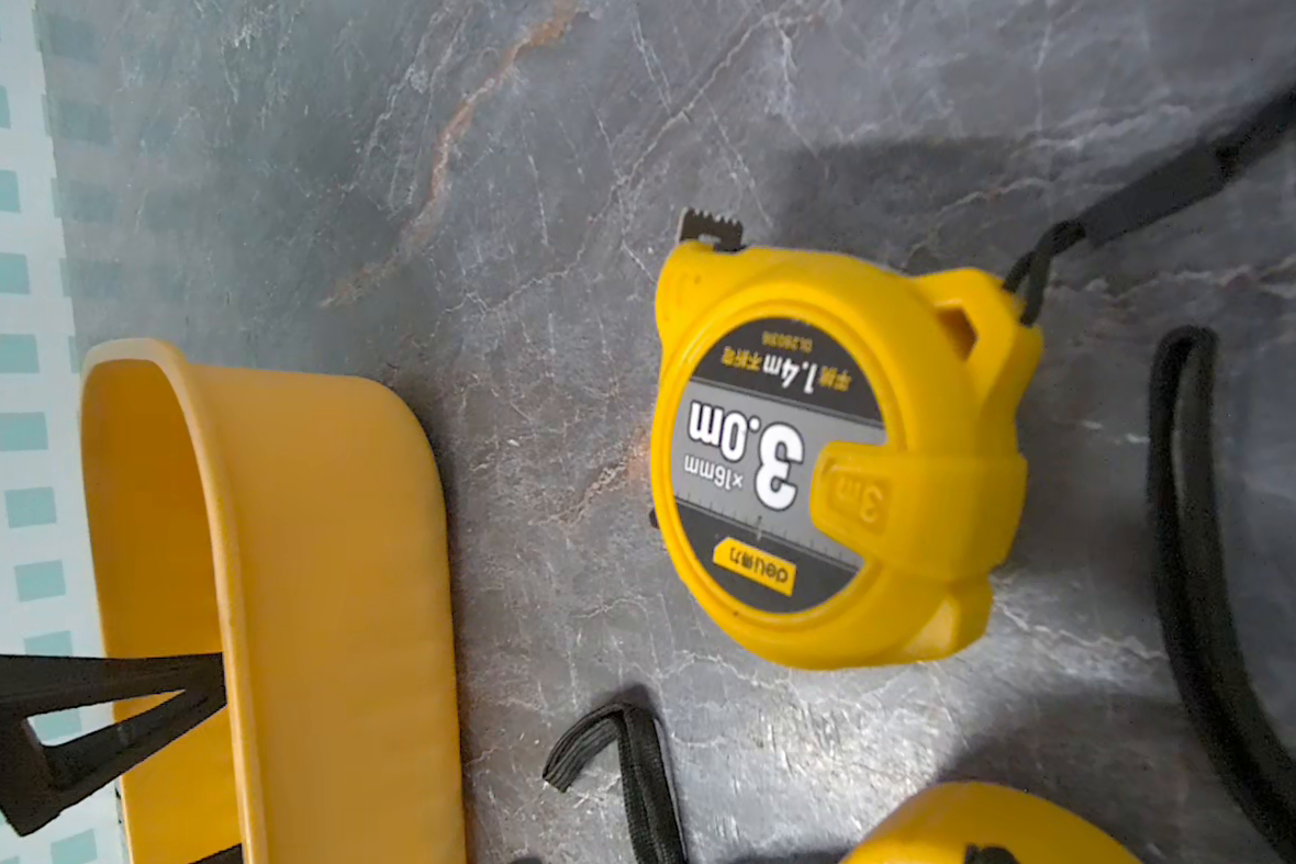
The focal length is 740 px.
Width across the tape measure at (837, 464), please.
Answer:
It's about 0.06 m across.
